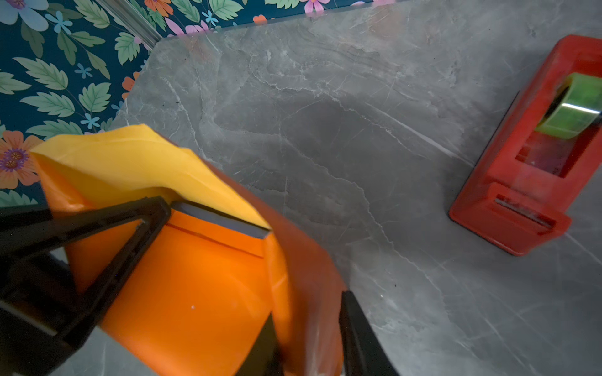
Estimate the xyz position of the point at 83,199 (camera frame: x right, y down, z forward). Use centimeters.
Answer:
(-13.0, 0.9, 11.7)

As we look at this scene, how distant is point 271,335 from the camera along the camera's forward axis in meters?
0.072

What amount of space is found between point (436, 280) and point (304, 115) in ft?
0.800

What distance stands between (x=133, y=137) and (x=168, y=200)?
2.13 inches

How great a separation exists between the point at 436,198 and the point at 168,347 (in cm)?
24.0

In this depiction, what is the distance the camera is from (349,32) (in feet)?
1.099

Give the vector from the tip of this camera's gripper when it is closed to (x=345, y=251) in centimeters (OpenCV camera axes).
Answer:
(3.4, 2.0, 13.3)

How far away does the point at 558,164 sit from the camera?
0.491 ft

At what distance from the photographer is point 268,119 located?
0.327m

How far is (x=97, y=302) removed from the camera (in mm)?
113

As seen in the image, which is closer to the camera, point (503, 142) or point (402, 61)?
point (503, 142)

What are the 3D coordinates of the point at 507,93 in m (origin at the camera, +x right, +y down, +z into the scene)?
(0.209, -0.090, 0.228)

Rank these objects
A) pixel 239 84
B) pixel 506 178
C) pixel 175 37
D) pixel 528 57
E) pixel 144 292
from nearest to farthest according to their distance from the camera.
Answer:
pixel 144 292 → pixel 506 178 → pixel 528 57 → pixel 239 84 → pixel 175 37

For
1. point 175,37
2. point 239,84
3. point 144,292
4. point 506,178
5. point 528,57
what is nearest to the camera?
point 144,292

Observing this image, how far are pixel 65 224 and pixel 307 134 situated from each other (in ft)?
0.777

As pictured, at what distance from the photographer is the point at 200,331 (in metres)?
0.120

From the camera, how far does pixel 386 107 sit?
0.882 feet

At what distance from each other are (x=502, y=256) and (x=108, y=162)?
29.1 cm

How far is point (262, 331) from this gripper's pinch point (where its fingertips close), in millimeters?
27

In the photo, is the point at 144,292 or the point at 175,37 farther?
the point at 175,37

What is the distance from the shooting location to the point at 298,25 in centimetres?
38.1

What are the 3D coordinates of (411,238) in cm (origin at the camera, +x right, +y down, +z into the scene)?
(9.7, 5.3, 21.1)

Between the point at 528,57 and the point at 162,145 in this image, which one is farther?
the point at 528,57

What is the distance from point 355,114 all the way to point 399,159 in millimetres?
82

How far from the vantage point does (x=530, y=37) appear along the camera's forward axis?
24.1 centimetres

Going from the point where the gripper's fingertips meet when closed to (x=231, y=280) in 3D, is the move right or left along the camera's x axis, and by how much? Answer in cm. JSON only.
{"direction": "left", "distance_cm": 4.9}

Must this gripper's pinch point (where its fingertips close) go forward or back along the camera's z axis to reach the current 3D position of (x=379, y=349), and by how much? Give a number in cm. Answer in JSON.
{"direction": "back", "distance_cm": 2.6}
